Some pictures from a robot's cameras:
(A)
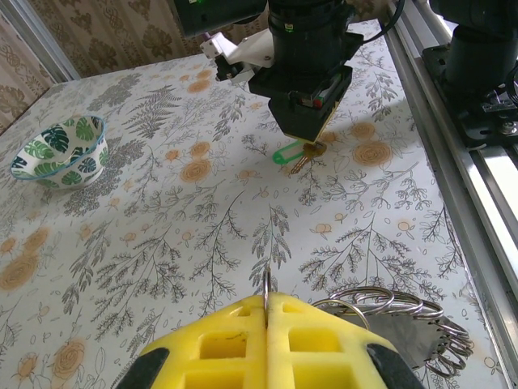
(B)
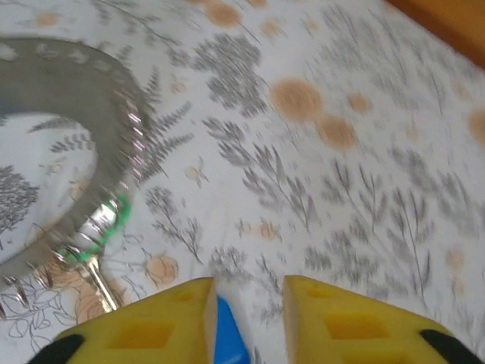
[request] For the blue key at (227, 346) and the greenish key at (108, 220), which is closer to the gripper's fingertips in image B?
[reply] the blue key
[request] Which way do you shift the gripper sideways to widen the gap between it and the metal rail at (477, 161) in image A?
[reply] left
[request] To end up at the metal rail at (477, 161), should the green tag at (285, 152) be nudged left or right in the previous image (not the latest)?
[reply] right
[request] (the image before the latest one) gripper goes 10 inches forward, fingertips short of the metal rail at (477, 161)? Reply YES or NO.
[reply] NO
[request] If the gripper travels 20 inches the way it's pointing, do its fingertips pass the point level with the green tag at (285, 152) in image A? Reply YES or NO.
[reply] YES
